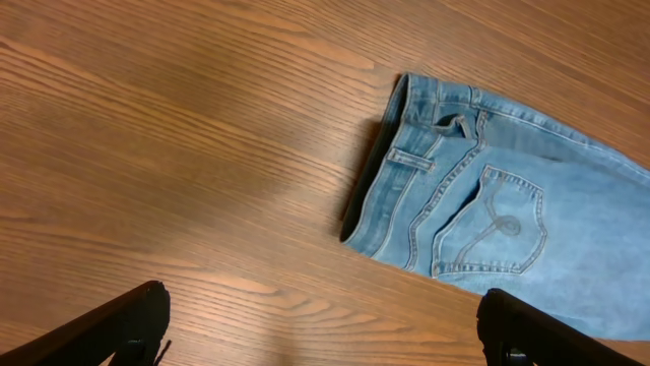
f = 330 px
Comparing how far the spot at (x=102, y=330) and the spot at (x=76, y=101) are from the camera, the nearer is the spot at (x=102, y=330).
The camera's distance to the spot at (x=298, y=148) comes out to 371 millimeters.
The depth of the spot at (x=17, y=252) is 346 millimeters.
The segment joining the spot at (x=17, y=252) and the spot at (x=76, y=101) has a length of 173 millimeters.
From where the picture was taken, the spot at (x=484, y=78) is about 389 millimeters away.
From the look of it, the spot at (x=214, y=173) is 362 millimeters from the camera.
